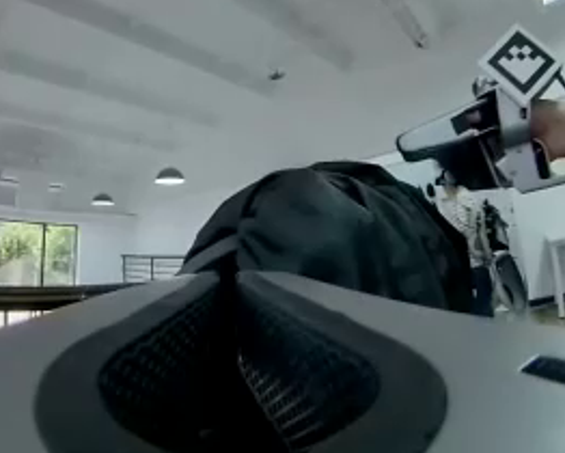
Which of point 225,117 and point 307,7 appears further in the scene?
point 225,117

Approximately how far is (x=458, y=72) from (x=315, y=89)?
209.0 cm

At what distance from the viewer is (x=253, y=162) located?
5576mm

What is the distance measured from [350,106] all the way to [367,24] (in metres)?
1.235

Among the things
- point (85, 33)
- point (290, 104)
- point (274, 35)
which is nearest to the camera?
point (85, 33)

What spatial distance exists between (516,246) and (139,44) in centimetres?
527.5

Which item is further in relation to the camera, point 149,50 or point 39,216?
point 39,216

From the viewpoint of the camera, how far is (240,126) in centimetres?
566.3

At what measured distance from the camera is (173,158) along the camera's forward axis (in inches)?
261.44

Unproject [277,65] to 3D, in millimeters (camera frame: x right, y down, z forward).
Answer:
(-25, -2396, 4520)

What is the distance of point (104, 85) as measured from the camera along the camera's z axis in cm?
407.4

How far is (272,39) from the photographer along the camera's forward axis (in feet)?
12.565

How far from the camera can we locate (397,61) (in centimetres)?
407.8

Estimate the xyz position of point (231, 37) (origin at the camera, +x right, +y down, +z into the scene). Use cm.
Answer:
(-60.8, -241.2, 367.6)

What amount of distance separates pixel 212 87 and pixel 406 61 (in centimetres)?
297.8

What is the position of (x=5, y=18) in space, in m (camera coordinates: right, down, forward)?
(-3.103, -2.132, 2.299)

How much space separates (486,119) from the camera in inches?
11.43

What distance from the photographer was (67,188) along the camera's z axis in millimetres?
6211

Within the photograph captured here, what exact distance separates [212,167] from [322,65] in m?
2.829

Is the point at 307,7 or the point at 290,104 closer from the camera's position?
the point at 307,7

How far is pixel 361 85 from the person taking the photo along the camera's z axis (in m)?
4.416

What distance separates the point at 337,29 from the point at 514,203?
3.146 meters

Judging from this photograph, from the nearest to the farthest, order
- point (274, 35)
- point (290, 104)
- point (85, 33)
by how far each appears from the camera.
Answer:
point (85, 33), point (274, 35), point (290, 104)
